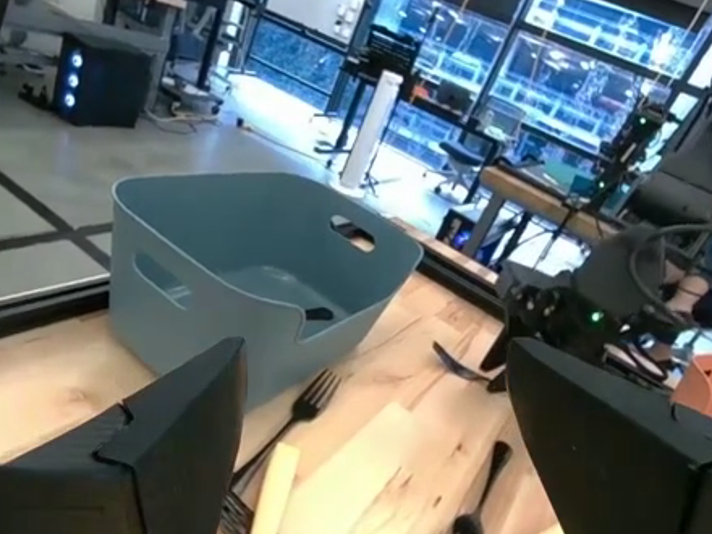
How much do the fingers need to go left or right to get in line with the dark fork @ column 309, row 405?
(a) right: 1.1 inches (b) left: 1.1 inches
b

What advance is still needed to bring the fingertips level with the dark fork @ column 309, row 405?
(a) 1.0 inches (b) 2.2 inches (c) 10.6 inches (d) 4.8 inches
c

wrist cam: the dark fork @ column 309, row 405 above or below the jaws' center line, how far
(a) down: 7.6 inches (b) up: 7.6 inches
a

